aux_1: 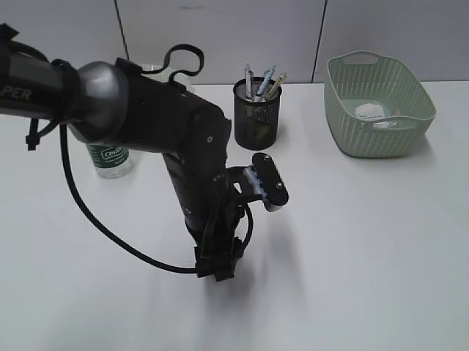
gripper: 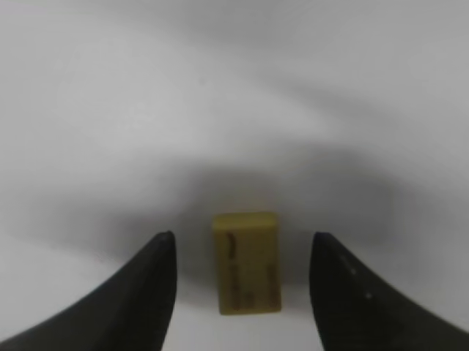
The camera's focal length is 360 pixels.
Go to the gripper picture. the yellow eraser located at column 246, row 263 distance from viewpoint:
11.7cm
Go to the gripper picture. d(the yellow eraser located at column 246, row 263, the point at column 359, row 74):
7.0cm
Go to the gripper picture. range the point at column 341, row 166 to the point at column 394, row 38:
4.3cm
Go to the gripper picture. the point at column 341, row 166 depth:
11.9cm
